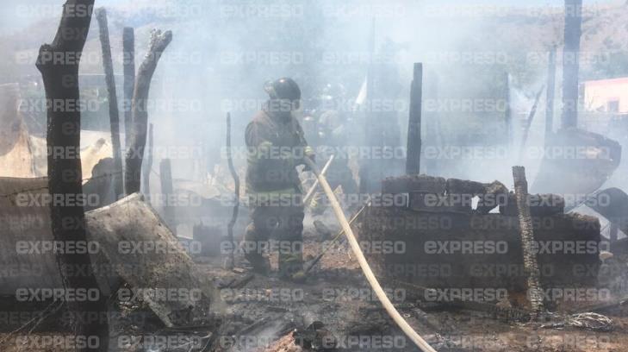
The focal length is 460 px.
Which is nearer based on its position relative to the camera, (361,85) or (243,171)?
(243,171)

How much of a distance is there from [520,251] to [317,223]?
421cm

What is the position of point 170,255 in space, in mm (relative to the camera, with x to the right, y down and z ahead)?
(-1593, 888, 5172)

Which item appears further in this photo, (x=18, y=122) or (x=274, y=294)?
(x=18, y=122)

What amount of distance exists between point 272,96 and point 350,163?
10024mm

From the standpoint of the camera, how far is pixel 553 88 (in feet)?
38.9

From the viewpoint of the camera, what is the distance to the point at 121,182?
6898mm

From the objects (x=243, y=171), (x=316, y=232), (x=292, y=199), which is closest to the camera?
(x=292, y=199)

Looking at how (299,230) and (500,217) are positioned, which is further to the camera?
(299,230)

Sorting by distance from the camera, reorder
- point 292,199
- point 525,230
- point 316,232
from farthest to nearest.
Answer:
1. point 316,232
2. point 292,199
3. point 525,230

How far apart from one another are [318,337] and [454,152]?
11750 mm

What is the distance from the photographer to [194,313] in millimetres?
4898

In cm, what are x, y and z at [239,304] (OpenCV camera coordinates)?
(-89, 153, 551)

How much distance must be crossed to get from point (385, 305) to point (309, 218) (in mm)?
6390

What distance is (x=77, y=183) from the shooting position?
3297mm

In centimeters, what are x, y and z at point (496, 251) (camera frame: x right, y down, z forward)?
(228, 94, 579)

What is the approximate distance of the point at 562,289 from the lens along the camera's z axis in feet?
18.9

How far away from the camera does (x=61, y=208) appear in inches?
128

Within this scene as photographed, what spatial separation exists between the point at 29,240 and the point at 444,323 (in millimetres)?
4632

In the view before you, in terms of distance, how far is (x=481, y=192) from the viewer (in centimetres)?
583

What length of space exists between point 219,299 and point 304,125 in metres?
9.88

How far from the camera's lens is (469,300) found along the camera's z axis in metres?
5.37

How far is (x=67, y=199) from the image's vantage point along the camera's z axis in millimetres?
3205
